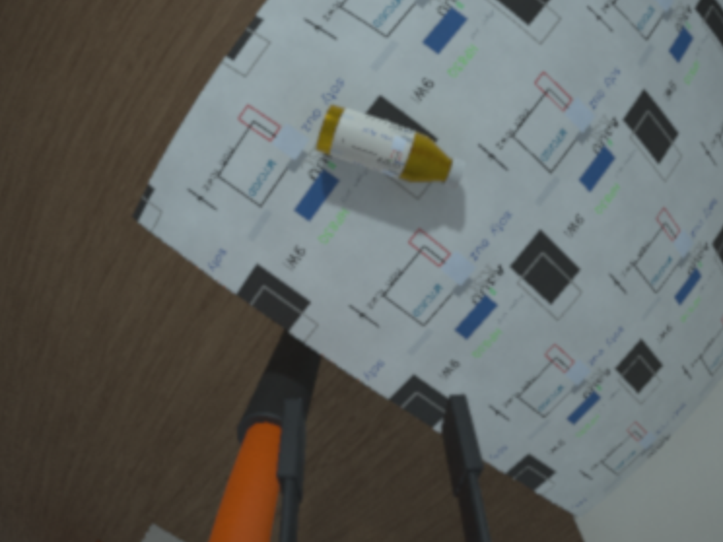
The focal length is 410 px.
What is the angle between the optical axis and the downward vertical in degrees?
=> 16°
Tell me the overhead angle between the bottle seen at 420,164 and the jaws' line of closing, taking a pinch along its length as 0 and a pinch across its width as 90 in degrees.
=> 20°
